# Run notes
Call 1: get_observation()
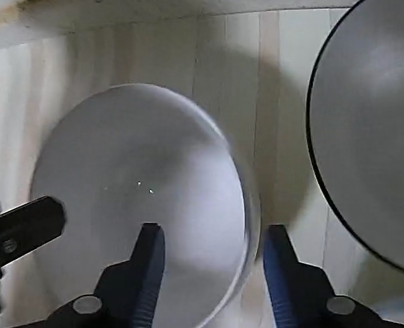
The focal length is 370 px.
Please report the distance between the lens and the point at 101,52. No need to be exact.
0.22 meters from the camera.
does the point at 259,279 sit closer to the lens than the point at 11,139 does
Yes.
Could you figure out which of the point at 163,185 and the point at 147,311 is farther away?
Probably the point at 163,185.
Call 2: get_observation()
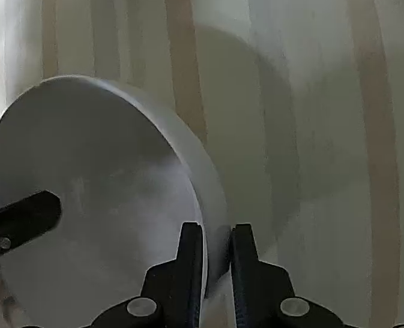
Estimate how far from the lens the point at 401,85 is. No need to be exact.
The camera is 0.13 meters from the point at 401,85.
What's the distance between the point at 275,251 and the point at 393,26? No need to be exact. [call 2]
Approximately 0.10 meters.
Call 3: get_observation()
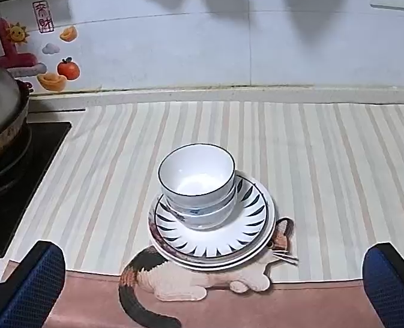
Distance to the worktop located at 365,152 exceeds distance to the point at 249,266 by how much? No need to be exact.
I'd say 0.16 meters.
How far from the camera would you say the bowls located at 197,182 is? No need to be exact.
0.56 meters from the camera.
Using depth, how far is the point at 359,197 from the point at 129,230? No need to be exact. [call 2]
0.09 meters
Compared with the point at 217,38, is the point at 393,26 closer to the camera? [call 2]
Yes.
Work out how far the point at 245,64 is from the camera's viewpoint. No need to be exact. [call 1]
Estimated at 0.19 meters.
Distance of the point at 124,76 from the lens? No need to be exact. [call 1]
That's 0.22 meters.
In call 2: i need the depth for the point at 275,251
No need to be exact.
It's 0.15 meters away.
